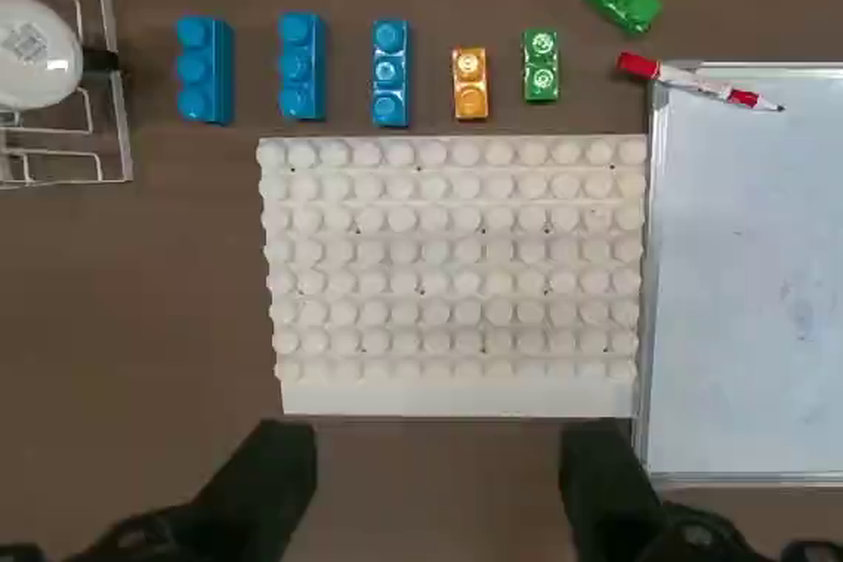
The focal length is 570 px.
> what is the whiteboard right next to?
The whiteboard is right next to the white studded board, on its right side.
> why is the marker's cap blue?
It's not blue, it's red.
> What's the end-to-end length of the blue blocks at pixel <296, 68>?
Looks like 3.6 in.
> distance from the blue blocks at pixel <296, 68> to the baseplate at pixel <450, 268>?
Estimated: 9.2 in.
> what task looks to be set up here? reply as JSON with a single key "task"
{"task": "placing toy building bricks on a studded board"}
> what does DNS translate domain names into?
IP addresses
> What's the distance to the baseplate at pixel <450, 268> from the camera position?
22.4 in, roughly.
